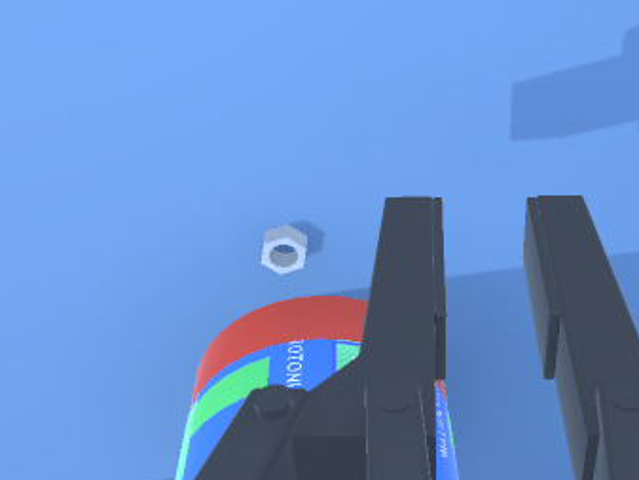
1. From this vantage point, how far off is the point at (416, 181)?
about 17.9cm
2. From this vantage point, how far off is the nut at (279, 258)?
about 19.1cm
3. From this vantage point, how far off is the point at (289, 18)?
about 15.7cm
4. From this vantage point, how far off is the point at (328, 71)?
about 16.3cm
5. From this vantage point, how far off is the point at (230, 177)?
about 18.0cm
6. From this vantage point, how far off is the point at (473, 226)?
about 18.7cm
